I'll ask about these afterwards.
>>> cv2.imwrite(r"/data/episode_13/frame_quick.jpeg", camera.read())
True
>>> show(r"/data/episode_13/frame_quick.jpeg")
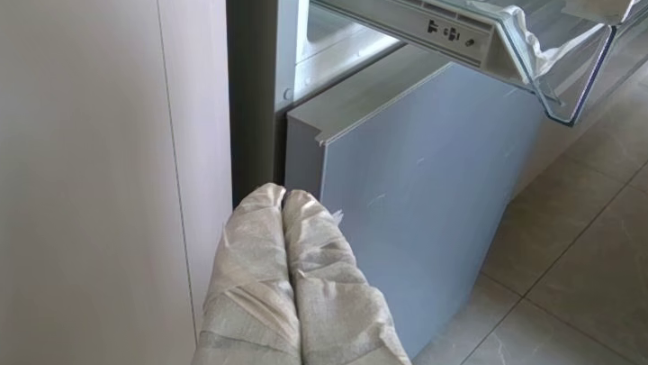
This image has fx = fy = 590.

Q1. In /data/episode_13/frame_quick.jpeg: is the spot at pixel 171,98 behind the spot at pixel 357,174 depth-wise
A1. nope

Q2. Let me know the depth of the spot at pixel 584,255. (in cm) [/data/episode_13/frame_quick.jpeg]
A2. 159.6 centimetres

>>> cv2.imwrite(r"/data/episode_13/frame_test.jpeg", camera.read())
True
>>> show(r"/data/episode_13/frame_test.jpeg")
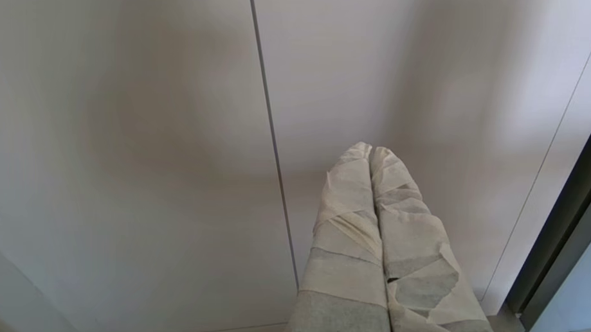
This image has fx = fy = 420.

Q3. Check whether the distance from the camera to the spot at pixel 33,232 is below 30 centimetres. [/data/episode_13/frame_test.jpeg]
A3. nope

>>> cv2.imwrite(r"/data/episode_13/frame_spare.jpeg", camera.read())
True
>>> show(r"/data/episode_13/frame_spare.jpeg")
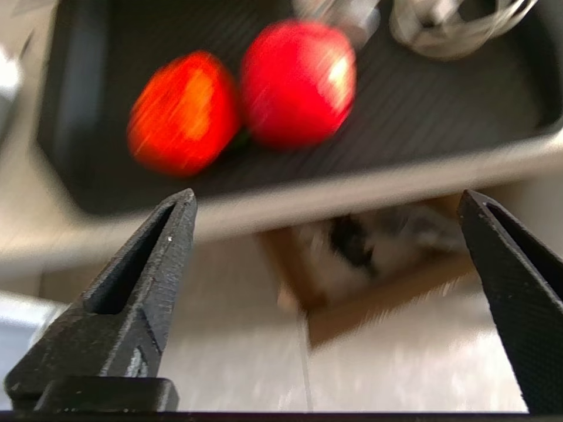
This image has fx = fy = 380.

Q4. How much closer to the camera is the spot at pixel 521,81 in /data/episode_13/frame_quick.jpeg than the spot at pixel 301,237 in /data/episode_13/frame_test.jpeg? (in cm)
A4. 30.4 centimetres

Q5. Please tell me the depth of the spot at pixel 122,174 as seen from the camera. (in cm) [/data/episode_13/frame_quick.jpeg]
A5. 47.8 centimetres

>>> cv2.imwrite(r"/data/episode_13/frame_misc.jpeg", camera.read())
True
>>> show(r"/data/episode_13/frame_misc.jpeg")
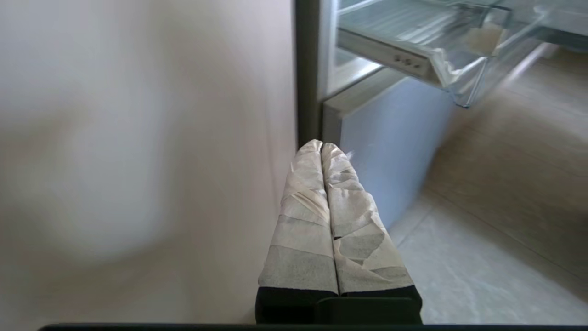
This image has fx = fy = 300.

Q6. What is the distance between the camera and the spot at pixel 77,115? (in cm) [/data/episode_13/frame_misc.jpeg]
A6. 32.1 centimetres

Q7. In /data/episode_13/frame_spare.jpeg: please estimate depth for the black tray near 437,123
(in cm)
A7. 30.2 centimetres

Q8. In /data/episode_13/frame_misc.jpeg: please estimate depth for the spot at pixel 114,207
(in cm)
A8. 41.1 centimetres

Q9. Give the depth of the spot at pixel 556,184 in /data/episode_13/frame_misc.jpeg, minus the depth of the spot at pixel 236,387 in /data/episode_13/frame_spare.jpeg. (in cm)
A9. 36.2 centimetres

